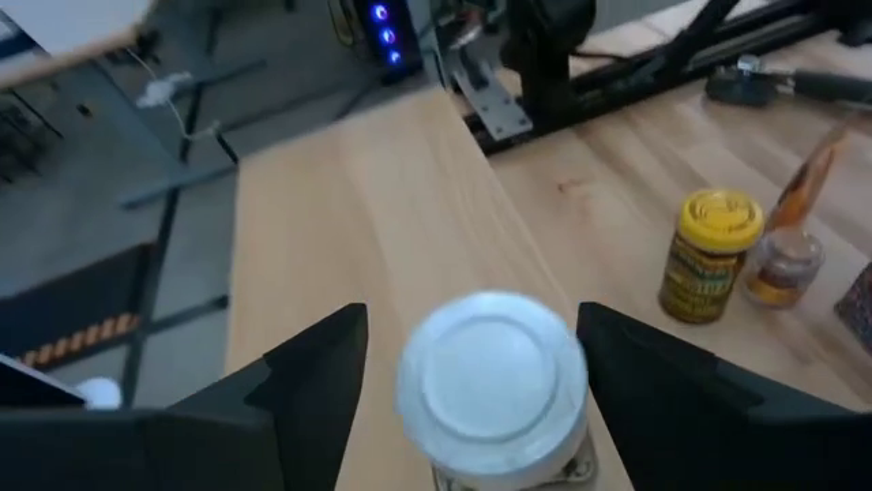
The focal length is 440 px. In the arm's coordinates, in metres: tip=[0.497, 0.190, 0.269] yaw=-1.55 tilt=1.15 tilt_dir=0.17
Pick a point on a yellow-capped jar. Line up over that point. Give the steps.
Yellow-capped jar: pixel (722, 220)
Going straight down, the gripper lands at: (479, 326)
Error right in the image ≈ 0.132 m
Error up in the image ≈ 0.148 m
Image right, in the arm's axes = (cos(yaw), sin(yaw)) = (cos(-1.55), sin(-1.55)) = (0.021, -1.000)
Image up, in the arm's axes = (-sin(yaw), cos(yaw)) = (1.000, 0.021)
Move = error right * image right + error up * image up = 0.132 * (0.021, -1.000) + 0.148 * (1.000, 0.021) = (0.151, -0.129) m
New position = tip + move = (0.497, 0.190) + (0.151, -0.129) = (0.648, 0.061) m
Length of the move = sqrt(0.151^2 + (-0.129)^2) = 0.199 m
Already lined up (within 0.02 m)? 0.199 >= 0.02, so no
